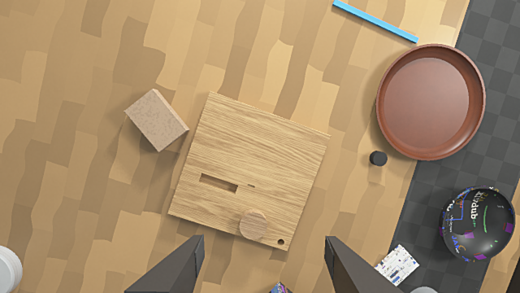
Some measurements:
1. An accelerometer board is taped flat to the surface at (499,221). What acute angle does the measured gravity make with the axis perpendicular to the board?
47°
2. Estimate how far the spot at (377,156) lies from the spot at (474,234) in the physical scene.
24.8cm
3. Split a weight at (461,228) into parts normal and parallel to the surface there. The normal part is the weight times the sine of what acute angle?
90°
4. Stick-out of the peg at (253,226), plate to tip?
1.6cm
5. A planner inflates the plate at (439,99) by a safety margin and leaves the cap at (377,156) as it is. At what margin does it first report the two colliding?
1.7cm
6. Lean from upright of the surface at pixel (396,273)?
90°
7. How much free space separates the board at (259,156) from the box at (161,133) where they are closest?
1.2cm
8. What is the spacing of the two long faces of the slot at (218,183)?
1.7cm
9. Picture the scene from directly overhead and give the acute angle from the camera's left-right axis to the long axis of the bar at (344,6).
22°
